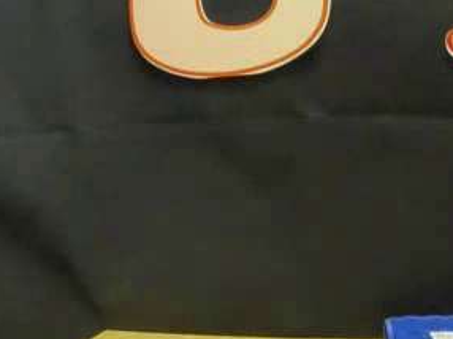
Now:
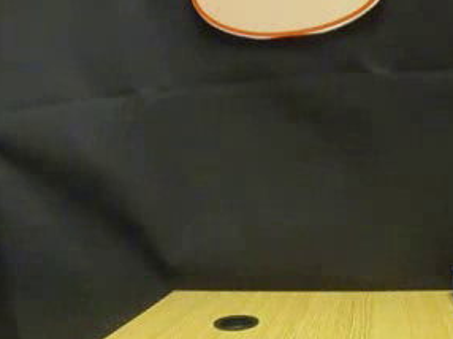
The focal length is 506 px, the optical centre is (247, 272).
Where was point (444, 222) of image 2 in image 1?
[373, 269]
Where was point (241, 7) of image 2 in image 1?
[179, 45]
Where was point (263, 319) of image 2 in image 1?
out of view
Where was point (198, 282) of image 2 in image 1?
[126, 323]
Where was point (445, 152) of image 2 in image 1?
[377, 199]
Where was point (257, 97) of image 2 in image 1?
[190, 138]
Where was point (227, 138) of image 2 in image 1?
[158, 179]
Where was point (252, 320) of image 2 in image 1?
out of view
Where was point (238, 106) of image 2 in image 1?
[170, 147]
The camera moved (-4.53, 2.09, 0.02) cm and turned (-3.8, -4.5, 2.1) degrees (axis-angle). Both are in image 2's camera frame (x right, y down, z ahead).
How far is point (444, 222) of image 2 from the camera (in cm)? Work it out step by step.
In image 1: (373, 269)
Lens distortion: too large to triangulate
Depth by eye ≈ 62.1 cm
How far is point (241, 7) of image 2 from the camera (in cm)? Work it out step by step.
In image 1: (179, 45)
Lens distortion: too large to triangulate
Depth by eye ≈ 56.9 cm
